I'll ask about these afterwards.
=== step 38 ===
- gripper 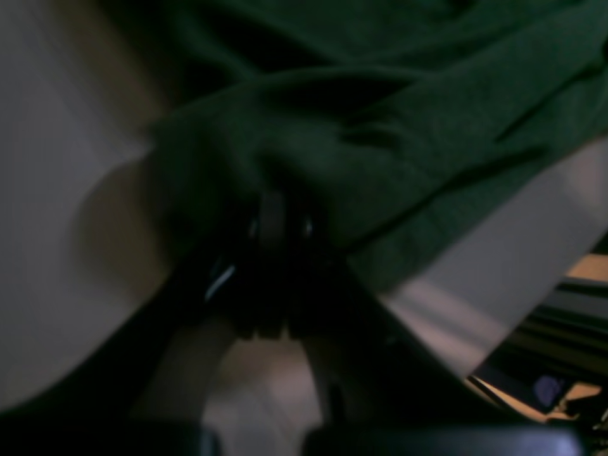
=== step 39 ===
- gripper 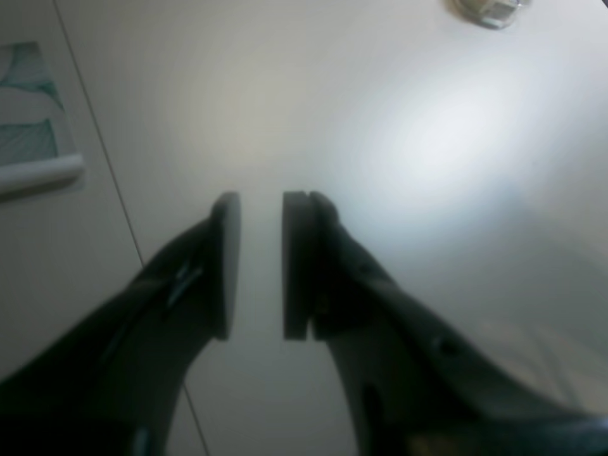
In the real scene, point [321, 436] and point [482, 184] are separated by 25 centimetres, point to point.
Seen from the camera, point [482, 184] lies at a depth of 32 centimetres.
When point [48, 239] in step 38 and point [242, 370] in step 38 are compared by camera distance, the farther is point [242, 370] in step 38.
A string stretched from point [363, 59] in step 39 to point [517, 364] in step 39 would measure 28 centimetres.
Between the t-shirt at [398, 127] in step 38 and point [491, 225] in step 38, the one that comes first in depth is the t-shirt at [398, 127] in step 38.
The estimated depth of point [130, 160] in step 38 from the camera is 12 centimetres.
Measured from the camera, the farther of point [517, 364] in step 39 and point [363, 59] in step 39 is point [363, 59] in step 39.
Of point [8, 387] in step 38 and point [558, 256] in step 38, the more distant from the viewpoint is point [558, 256] in step 38.
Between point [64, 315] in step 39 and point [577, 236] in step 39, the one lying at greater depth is point [577, 236] in step 39.
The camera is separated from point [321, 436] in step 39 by 20 centimetres.
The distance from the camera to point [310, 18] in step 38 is 14 centimetres.
